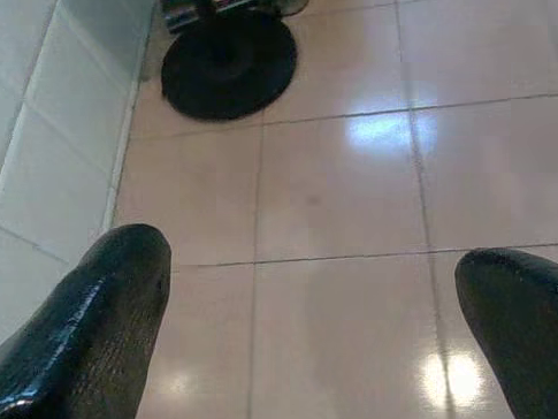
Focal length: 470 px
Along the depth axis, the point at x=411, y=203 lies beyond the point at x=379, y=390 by 12 cm.
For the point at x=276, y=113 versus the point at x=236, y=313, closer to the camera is the point at x=236, y=313.
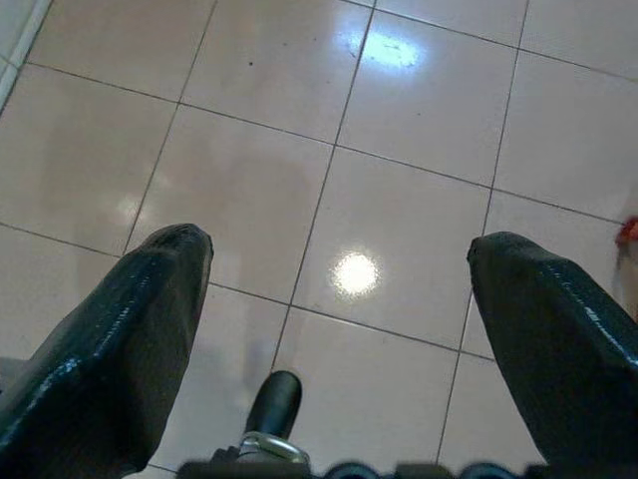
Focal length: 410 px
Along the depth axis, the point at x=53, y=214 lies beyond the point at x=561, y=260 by 60 cm.
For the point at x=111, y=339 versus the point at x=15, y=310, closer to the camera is the point at x=111, y=339.
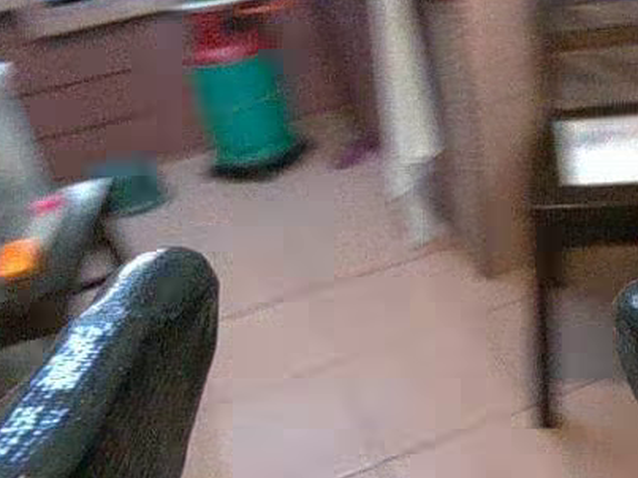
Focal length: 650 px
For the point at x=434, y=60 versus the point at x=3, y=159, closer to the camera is the point at x=3, y=159.
